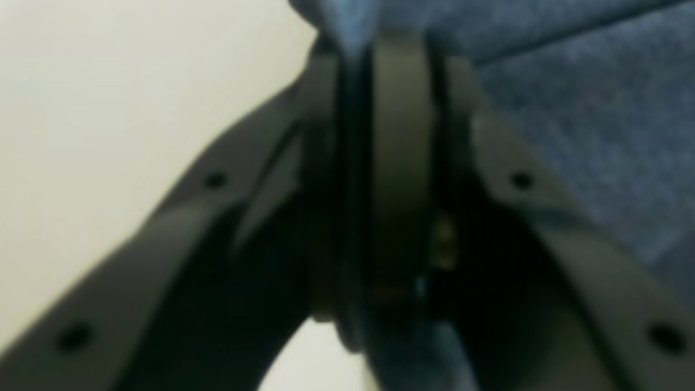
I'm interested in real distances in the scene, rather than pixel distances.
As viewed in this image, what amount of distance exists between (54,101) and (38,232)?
0.038 meters

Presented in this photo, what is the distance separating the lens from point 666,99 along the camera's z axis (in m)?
0.142

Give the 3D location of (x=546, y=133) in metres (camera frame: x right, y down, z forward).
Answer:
(0.043, -0.014, 0.144)

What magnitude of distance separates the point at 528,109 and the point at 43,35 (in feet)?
0.468

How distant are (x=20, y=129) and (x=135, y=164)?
0.038m

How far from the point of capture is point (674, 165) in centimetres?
14.4

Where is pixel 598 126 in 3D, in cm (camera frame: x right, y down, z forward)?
(5.4, -1.5, 14.3)

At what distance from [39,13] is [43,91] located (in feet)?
0.077

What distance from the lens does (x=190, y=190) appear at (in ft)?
0.281

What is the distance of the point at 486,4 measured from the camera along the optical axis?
13.6cm

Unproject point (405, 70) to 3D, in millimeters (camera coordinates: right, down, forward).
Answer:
(9, -18, 98)

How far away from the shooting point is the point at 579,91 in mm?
142

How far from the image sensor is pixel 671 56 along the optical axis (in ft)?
0.459

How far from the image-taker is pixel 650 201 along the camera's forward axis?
0.145 meters

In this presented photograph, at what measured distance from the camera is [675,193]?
0.145m

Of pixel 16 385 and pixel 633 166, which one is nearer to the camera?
pixel 16 385

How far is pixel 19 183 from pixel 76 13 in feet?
0.170

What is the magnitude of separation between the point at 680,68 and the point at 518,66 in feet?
0.115

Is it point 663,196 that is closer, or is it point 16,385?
point 16,385

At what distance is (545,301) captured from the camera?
74 millimetres
